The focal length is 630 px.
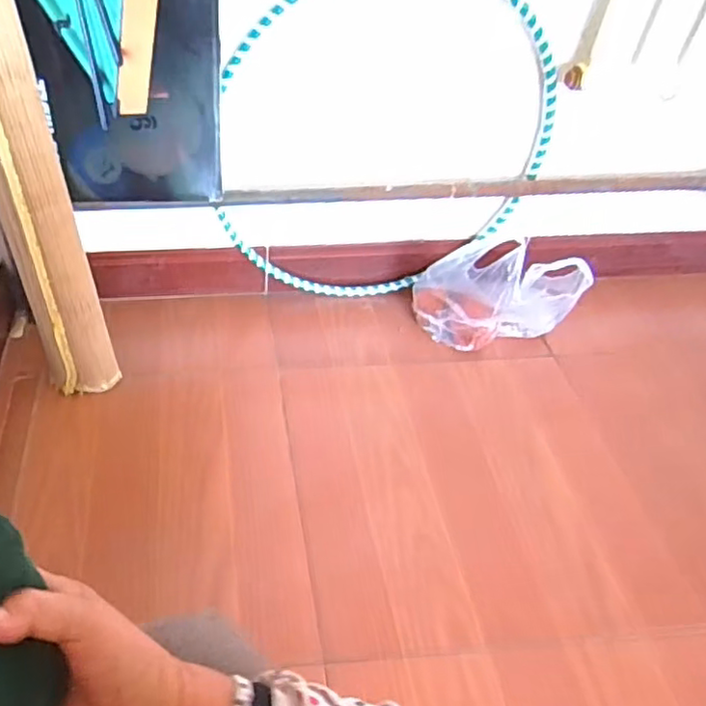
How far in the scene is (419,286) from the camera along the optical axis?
59.43 inches

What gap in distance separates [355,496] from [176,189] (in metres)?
0.665

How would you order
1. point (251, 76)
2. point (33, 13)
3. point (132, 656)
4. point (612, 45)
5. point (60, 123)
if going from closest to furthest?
point (132, 656), point (33, 13), point (60, 123), point (251, 76), point (612, 45)

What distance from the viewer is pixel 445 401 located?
1422mm

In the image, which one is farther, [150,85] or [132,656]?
[150,85]

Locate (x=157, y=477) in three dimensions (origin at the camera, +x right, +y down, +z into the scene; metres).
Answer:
(-0.360, 0.229, 1.097)

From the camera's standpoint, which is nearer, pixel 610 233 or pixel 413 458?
pixel 413 458

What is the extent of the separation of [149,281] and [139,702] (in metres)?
1.222

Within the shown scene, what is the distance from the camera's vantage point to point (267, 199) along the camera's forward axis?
1.306 m

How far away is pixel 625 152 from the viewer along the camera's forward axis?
1.555 m

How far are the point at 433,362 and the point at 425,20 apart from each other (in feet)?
2.285

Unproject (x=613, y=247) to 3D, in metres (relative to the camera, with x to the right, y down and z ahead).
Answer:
(0.600, -0.243, 1.655)

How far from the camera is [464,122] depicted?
1.440m

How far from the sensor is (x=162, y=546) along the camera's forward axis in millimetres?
998

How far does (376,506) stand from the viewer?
1141 mm

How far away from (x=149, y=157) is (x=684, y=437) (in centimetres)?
120.8

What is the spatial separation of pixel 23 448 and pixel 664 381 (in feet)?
4.560

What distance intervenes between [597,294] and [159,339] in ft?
3.574

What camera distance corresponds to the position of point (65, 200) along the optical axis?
1.015 meters

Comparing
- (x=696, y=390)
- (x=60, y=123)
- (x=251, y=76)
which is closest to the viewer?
(x=60, y=123)

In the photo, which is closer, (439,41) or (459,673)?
(459,673)

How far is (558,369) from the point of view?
1541 millimetres

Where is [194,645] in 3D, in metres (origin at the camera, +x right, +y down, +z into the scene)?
(-0.113, 0.206, 0.420)
